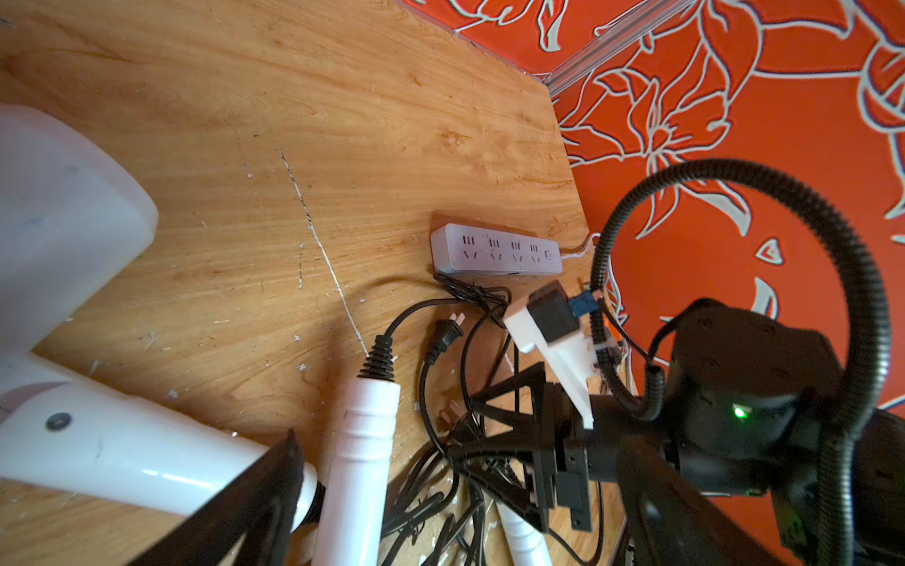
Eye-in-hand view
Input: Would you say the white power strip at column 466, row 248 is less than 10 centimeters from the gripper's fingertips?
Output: nope
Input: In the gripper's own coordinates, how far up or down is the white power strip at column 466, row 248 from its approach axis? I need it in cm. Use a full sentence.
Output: The up/down move of the end effector in its own frame that lines it up with the white power strip at column 466, row 248 is 3.5 centimeters down.
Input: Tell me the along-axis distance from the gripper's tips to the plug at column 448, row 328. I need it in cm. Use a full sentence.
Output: The approach depth from the fingertips to the plug at column 448, row 328 is about 17.7 centimeters.
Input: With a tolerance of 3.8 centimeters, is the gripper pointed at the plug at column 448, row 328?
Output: nope
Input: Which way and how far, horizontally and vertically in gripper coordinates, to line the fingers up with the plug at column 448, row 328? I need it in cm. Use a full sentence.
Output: The alignment correction needed for the plug at column 448, row 328 in the tool frame is 0.9 centimeters left and 8.7 centimeters down.
